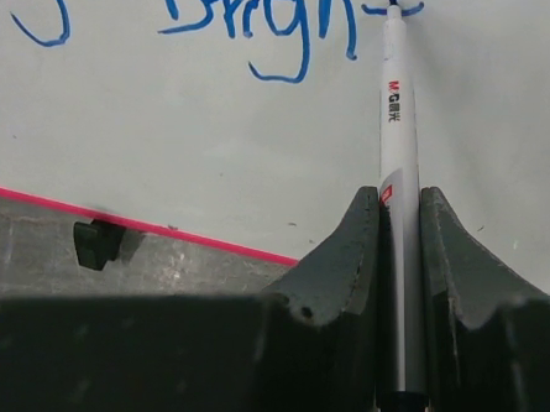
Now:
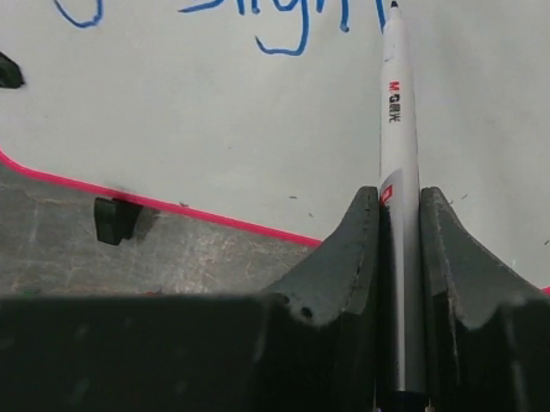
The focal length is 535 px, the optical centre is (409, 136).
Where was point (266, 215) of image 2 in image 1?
[262, 242]
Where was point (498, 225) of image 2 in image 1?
[515, 259]
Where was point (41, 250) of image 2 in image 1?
[18, 273]
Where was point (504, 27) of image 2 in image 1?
[536, 61]
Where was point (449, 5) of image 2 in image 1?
[473, 35]
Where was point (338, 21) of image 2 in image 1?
[343, 48]
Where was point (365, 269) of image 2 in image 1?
on the gripper
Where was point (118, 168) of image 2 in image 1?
[97, 191]
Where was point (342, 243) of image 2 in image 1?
on the gripper
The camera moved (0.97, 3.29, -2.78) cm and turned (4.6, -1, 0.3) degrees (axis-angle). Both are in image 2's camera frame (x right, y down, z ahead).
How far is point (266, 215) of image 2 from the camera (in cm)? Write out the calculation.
Match in image 1: (262, 242)
Lens distortion: small
With the camera's turn undone = (262, 242) rotated by (-4.6, 1, -0.3) degrees = (270, 288)
Shift in y = 288 - 215 = 73 px
Pixels from centre = 288 - 136 = 152 px
Depth = (focal length * move down - pixels from centre * move ahead) / shift = (535 * 3.29 - 152 * (-2.78)) / 73 = (1760.15 - (-422.56)) / 73 = 2182.71 / 73 = 29.9 cm
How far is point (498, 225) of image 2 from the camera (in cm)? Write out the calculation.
Match in image 1: (515, 259)
Lens distortion: small
With the camera's turn undone = (515, 259) rotated by (-4.6, 1, -0.3) degrees = (528, 305)
Shift in y = 305 - 225 = 80 px
Pixels from centre = 305 - 136 = 169 px
Depth = (focal length * move down - pixels from centre * move ahead) / shift = (535 * 3.29 - 169 * (-2.78)) / 80 = (1760.15 - (-469.82)) / 80 = 2229.97 / 80 = 27.9 cm
